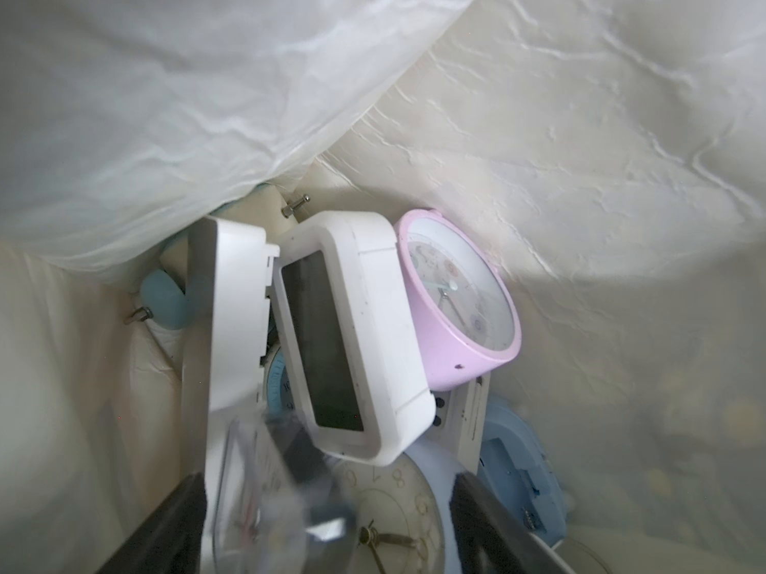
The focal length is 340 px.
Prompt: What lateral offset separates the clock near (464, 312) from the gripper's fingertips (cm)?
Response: right by 6 centimetres

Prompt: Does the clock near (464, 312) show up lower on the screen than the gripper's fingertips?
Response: no

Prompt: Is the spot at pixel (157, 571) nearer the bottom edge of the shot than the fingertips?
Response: yes

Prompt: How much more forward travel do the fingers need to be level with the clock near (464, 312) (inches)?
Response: 3 inches

